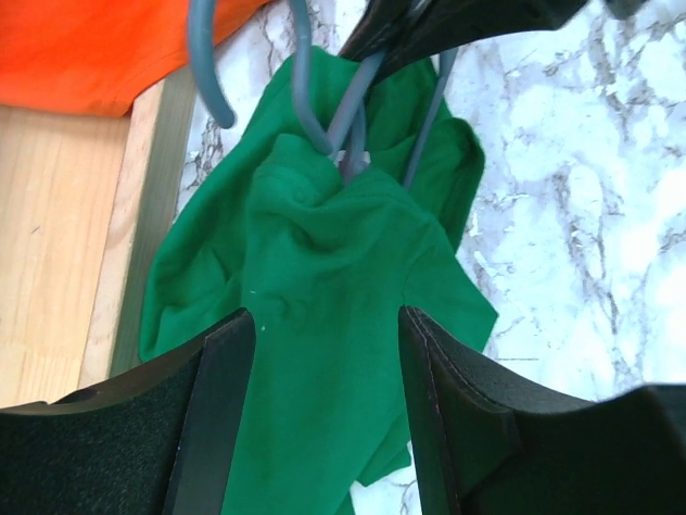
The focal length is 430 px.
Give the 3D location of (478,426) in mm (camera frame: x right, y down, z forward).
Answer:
(21, 26, 64)

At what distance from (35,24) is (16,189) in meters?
0.114

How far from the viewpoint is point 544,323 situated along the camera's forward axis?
0.307m

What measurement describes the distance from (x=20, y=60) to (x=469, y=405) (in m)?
0.356

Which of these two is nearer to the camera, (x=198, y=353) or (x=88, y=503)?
(x=88, y=503)

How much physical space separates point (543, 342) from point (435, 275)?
0.392 ft

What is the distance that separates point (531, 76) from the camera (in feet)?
1.103

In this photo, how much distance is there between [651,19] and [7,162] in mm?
514

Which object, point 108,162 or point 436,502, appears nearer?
point 436,502

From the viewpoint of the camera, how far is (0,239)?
29.9 cm

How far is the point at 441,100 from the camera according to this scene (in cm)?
30.0

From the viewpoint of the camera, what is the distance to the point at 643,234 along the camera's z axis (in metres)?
0.319

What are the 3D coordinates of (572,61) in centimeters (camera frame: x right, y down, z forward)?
(18.4, -15.7, 33.9)

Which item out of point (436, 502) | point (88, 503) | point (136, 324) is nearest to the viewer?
point (88, 503)

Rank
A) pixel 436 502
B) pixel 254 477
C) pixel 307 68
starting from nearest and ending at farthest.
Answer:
pixel 436 502
pixel 307 68
pixel 254 477

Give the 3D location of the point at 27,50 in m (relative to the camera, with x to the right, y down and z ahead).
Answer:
(-0.212, -0.139, 0.288)

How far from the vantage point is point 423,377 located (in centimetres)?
10.6

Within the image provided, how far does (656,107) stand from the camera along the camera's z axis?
336 millimetres

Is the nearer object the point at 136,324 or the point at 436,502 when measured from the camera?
the point at 436,502

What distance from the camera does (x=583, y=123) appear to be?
1.088ft

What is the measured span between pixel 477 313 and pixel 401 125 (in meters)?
0.135

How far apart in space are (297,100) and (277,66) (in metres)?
0.191

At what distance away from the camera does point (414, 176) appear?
29.1cm
